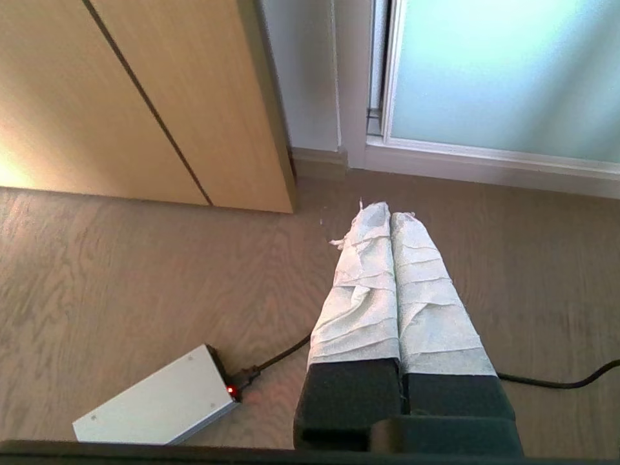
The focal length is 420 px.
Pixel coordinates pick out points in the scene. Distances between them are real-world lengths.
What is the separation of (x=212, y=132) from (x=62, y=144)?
0.267 metres

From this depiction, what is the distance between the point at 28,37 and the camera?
1.634ft

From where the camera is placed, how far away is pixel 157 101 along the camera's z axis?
566mm

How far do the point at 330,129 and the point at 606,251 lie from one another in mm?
565

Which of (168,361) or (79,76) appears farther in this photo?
(168,361)

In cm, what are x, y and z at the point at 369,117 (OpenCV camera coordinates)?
(11.7, -22.4, 80.6)

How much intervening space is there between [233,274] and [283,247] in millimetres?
104

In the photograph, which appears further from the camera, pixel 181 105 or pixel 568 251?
pixel 568 251

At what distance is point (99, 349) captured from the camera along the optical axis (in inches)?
29.53

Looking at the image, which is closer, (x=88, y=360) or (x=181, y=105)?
(x=181, y=105)

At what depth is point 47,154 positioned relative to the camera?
72.9cm

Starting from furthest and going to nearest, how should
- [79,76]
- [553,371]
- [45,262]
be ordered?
[45,262] > [553,371] > [79,76]

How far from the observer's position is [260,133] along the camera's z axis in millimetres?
596

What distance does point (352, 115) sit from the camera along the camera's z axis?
0.724m

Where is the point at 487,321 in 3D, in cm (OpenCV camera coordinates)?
(30.9, 15.5, 69.9)

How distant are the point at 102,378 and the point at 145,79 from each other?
0.500m

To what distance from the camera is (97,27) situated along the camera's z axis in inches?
18.48

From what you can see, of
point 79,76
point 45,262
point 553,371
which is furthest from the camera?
point 45,262

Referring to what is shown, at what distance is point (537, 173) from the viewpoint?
773 millimetres

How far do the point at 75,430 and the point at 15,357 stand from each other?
8.46 inches

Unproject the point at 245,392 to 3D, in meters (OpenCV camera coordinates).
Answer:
(-0.105, 0.264, 0.694)

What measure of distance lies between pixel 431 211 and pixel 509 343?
0.280 meters

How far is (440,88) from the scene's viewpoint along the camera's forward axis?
0.657m
